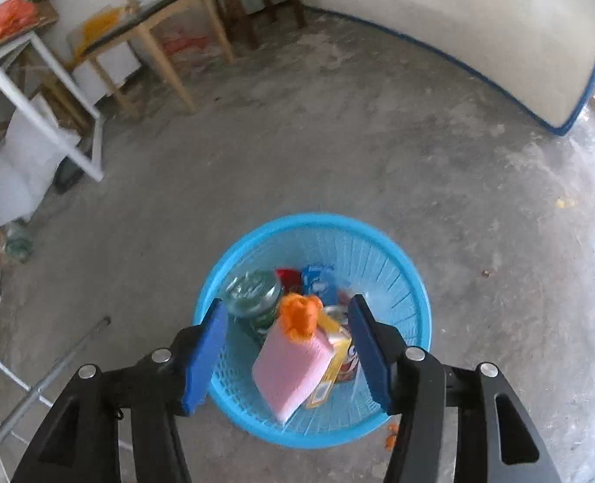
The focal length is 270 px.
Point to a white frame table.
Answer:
(49, 94)

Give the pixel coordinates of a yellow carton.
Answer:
(334, 364)

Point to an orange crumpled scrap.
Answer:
(300,314)

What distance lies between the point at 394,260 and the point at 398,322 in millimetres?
73

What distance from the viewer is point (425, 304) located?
22.9cm

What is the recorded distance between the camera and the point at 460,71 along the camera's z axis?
644 millimetres

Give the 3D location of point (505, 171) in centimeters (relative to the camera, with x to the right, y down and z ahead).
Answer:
(49.7, -16.3, 47.7)

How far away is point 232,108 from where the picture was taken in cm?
75.2

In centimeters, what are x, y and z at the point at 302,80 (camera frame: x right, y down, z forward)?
(2.1, -51.0, 74.1)

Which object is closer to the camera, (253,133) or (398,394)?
(398,394)

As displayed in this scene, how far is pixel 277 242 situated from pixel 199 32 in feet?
3.808

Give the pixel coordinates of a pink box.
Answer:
[293,368]

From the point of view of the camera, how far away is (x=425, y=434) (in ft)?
0.153

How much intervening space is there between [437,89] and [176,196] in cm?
80.8

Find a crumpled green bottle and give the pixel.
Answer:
[254, 299]

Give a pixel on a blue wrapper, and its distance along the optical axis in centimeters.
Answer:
(319, 281), 33.8 centimeters

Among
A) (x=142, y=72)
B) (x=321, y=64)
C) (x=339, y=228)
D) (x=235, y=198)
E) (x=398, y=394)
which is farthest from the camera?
(x=142, y=72)

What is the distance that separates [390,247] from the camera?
0.854ft

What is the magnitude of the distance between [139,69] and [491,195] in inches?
67.40

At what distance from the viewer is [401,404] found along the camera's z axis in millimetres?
65

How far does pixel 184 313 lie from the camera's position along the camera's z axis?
510mm

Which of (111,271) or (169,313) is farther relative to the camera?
(111,271)

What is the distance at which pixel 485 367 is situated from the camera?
6.8 centimetres
